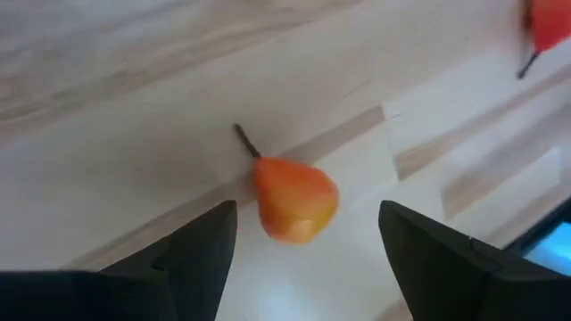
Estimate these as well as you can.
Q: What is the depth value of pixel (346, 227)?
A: Depth: 14.2 cm.
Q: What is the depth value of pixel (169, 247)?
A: Depth: 6.7 cm.
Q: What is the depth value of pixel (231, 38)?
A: Depth: 10.0 cm.
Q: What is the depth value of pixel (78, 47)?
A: Depth: 8.5 cm.
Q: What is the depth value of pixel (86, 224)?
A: Depth: 9.7 cm.
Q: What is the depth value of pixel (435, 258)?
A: Depth: 7.3 cm.
